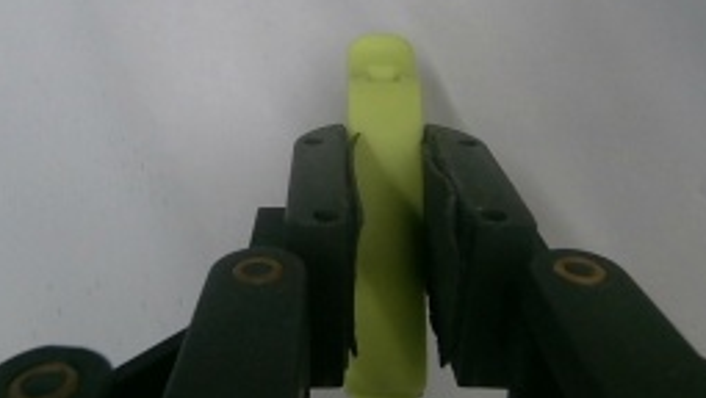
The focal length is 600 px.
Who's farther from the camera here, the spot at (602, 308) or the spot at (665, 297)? the spot at (665, 297)
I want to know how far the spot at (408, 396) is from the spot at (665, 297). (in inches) ~2.6 inches
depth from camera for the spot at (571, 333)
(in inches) ~2.4 inches
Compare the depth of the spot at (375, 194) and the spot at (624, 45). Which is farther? the spot at (624, 45)
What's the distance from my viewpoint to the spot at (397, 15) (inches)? ~5.3 inches
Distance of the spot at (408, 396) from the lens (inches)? ~3.8 inches
